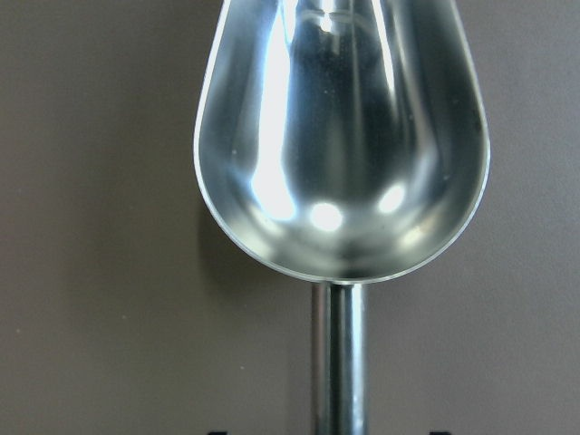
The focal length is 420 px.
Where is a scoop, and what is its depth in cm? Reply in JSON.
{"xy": [341, 144], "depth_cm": 15.5}
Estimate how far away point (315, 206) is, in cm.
14.8
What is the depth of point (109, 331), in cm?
18.2
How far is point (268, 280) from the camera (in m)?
0.180
